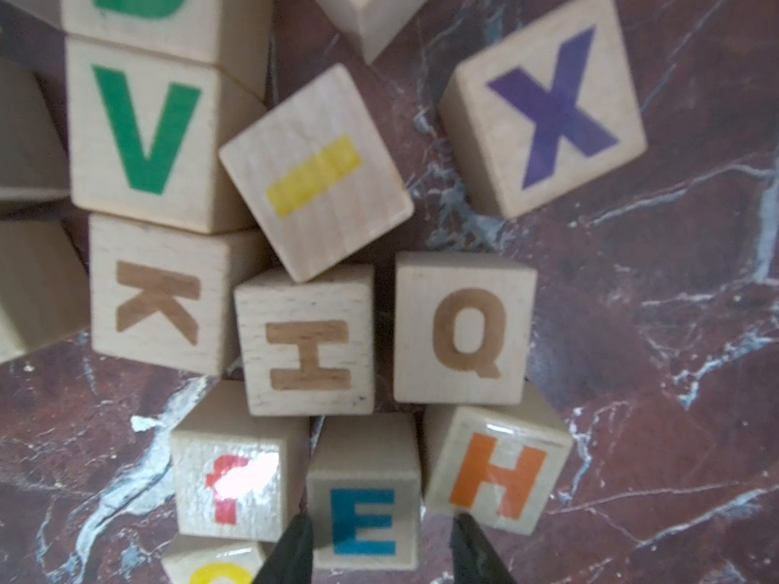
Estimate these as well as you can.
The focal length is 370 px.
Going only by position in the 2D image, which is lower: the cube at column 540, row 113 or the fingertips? the fingertips
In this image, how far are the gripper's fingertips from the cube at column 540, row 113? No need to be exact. 10 cm
